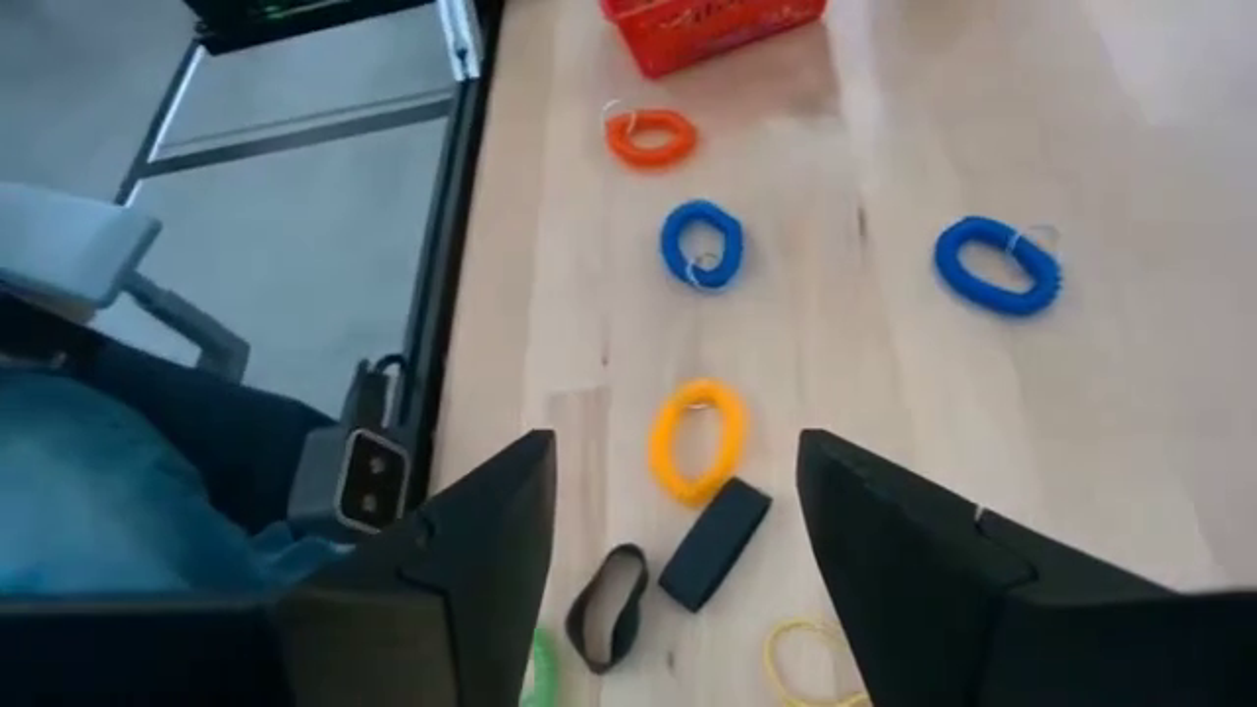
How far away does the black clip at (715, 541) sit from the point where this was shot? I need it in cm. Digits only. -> 26.9
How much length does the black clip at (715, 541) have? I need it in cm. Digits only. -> 5.7
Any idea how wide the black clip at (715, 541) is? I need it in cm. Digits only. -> 2.2
